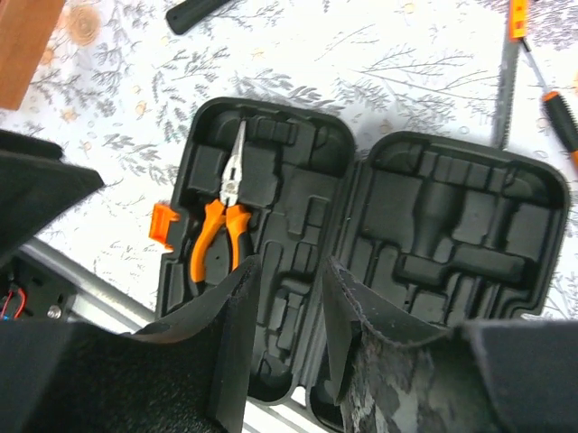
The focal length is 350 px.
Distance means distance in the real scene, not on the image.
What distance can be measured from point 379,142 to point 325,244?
3.50 inches

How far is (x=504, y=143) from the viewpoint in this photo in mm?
272

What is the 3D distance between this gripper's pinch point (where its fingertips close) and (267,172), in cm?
15.7

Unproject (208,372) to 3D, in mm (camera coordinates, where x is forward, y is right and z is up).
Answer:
(62, -15, -27)

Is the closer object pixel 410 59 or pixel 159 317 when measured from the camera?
pixel 410 59

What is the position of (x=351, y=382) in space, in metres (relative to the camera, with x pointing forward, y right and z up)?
(0.074, 0.013, -0.034)

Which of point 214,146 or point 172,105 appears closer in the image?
point 214,146

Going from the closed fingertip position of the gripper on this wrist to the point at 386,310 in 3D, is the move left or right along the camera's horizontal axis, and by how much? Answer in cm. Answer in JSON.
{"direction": "right", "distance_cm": 2.4}

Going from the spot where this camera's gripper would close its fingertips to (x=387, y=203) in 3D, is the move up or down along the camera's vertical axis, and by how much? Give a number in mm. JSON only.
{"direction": "up", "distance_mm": 32}

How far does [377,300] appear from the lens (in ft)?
0.31

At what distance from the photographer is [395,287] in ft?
0.92

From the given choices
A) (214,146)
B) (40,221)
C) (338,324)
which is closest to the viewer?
(338,324)

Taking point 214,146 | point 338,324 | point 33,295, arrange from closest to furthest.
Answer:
point 338,324, point 214,146, point 33,295

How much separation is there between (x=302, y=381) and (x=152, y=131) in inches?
10.70

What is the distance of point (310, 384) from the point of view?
29.8 centimetres

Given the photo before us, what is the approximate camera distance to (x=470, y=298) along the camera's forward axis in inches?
10.53

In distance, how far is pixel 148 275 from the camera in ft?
1.19

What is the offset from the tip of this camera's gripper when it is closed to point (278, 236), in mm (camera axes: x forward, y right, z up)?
(167, -11, 4)

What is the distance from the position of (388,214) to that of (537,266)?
4.36 inches

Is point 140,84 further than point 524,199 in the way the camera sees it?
Yes

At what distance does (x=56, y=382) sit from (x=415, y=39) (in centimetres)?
32.0

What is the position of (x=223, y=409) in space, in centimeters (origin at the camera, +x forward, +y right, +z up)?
(7.5, -1.5, -4.0)

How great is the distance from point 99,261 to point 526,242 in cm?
39.5

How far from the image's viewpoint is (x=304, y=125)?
29.9cm

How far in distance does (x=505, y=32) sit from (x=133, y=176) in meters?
0.35

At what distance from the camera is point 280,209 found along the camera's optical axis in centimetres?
31.0

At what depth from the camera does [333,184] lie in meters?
0.28
